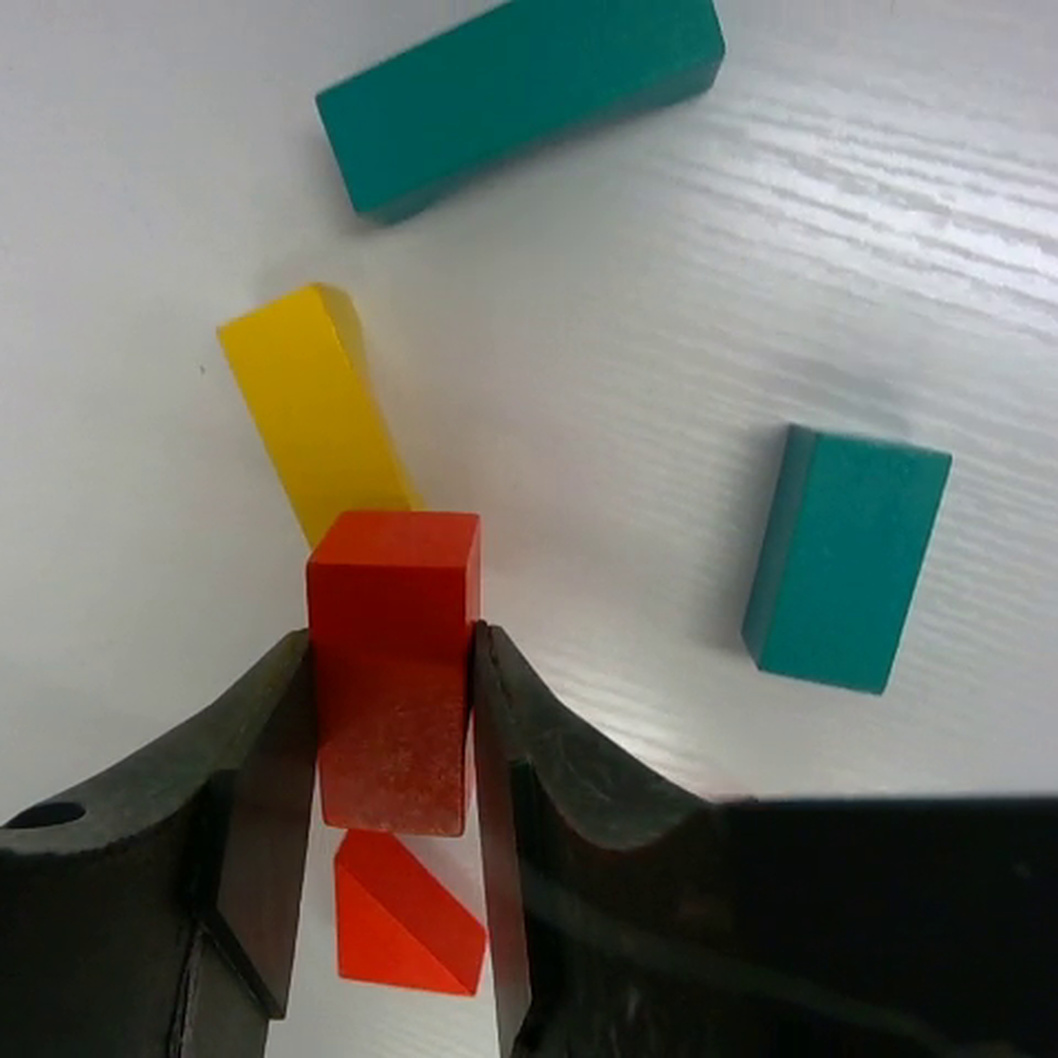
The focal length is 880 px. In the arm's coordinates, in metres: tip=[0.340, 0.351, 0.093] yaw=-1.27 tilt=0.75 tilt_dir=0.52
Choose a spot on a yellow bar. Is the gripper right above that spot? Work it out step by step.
Yellow bar: at (294, 351)
Spot straight below the gripper: (397, 647)
Offset right in the image ≈ -0.030 m
Offset up in the image ≈ 0.052 m
Image right, in the arm's axes = (cos(yaw), sin(yaw)) = (cos(-1.27), sin(-1.27)) = (0.296, -0.955)
Image up, in the arm's axes = (-sin(yaw), cos(yaw)) = (0.955, 0.296)
Move = offset right × image right + offset up × image up = -0.030 × (0.296, -0.955) + 0.052 × (0.955, 0.296) = (0.041, 0.044) m
New position = tip + move = (0.340, 0.351) + (0.041, 0.044) = (0.381, 0.395) m
Length of the move = √(0.041² + 0.044²) = 0.060 m
Lined up (within 0.02 m)? 0.060 ≥ 0.02, so no
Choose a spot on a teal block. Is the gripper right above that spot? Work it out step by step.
Teal block: at (856, 501)
Spot straight below the gripper: (397, 647)
Offset right in the image ≈ 0.082 m
Offset up in the image ≈ 0.022 m
Image right, in the arm's axes = (cos(yaw), sin(yaw)) = (cos(-1.27), sin(-1.27)) = (0.296, -0.955)
Image up, in the arm's axes = (-sin(yaw), cos(yaw)) = (0.955, 0.296)
Move = offset right × image right + offset up × image up = 0.082 × (0.296, -0.955) + 0.022 × (0.955, 0.296) = (0.045, -0.072) m
New position = tip + move = (0.340, 0.351) + (0.045, -0.072) = (0.385, 0.279) m
Length of the move = √(0.045² + (-0.072)²) = 0.085 m
Lined up (within 0.02 m)? 0.085 ≥ 0.02, so no
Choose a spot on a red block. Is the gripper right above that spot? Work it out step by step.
Red block: at (391, 574)
Spot straight below the gripper: (397, 647)
Offset right in the image ≈ 0.002 m
Offset up in the image ≈ 0.014 m
Image right, in the arm's axes = (cos(yaw), sin(yaw)) = (cos(-1.27), sin(-1.27)) = (0.296, -0.955)
Image up, in the arm's axes = (-sin(yaw), cos(yaw)) = (0.955, 0.296)
Move = offset right × image right + offset up × image up = 0.002 × (0.296, -0.955) + 0.014 × (0.955, 0.296) = (0.014, 0.002) m
New position = tip + move = (0.340, 0.351) + (0.014, 0.002) = (0.354, 0.353) m
Length of the move = √(0.014² + 0.002²) = 0.014 m
Lined up (within 0.02 m)? 0.014 < 0.02, so yes
